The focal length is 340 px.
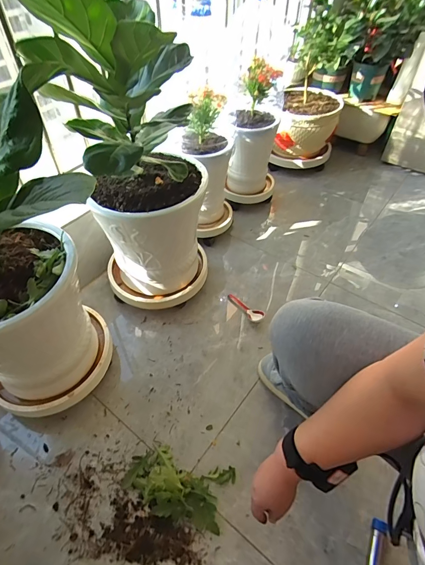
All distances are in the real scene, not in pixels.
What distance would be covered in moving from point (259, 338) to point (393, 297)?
1362mm

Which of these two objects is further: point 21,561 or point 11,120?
point 21,561

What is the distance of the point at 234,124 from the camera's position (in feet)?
3.891

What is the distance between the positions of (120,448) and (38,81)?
83.6 cm

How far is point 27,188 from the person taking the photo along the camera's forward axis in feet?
1.703

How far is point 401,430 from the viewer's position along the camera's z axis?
1.340ft

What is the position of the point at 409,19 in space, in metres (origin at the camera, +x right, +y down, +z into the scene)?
(0.707, -0.949, 1.255)

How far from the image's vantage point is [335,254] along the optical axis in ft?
4.397

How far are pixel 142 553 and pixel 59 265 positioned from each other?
636 mm

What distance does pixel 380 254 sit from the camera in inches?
51.02

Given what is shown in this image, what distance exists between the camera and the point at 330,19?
1.282 meters

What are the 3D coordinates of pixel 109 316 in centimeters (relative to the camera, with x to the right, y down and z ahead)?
(-36.0, 11.9, 115.6)

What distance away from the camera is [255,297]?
3.909 ft

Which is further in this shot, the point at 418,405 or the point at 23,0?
the point at 23,0

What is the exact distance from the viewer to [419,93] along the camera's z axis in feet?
4.518

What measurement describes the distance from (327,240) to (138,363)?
863 millimetres

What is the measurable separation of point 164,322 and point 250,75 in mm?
883

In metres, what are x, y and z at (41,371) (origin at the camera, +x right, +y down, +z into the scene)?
(-0.404, 0.210, 0.782)

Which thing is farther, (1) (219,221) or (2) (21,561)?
(1) (219,221)

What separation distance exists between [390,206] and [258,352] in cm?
92.9

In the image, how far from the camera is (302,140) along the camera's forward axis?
1.485m

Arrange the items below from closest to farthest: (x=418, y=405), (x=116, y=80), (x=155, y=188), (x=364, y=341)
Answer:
(x=418, y=405), (x=364, y=341), (x=116, y=80), (x=155, y=188)

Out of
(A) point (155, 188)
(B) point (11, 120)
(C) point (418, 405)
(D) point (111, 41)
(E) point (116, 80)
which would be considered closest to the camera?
(C) point (418, 405)
